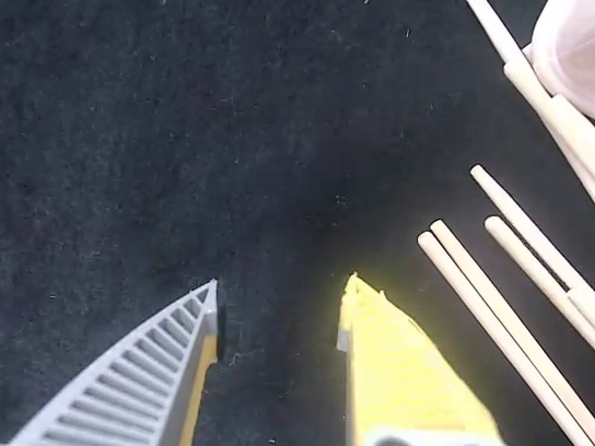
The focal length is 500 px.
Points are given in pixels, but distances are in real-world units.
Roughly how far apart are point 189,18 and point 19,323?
12.1cm

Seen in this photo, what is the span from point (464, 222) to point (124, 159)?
12.1 centimetres

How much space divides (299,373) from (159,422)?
0.104m

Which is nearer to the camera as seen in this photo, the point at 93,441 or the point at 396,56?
the point at 93,441

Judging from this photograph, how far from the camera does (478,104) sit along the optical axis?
175mm

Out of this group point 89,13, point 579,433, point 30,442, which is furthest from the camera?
point 579,433

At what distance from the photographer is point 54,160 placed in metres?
0.167

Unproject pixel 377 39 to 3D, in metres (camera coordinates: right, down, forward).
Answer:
(0.027, -0.062, 0.172)

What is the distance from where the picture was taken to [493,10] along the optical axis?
0.567 feet

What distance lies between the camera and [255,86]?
170 mm

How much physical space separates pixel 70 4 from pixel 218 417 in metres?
0.152

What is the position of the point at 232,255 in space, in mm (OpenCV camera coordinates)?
(-23, 11, 175)

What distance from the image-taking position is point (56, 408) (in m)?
0.082

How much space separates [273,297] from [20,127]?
0.344ft

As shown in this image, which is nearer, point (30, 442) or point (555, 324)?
point (30, 442)

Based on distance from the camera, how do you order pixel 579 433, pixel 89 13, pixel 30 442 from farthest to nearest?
pixel 579 433 → pixel 89 13 → pixel 30 442

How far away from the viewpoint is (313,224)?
6.92 inches

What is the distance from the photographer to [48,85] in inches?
6.49

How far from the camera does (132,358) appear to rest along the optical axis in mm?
99

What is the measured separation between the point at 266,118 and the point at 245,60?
0.021m

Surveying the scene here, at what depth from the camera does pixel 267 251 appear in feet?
0.576

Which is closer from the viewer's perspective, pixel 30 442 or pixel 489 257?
pixel 30 442

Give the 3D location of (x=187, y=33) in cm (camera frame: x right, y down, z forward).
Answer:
(-3.7, -6.4, 16.7)
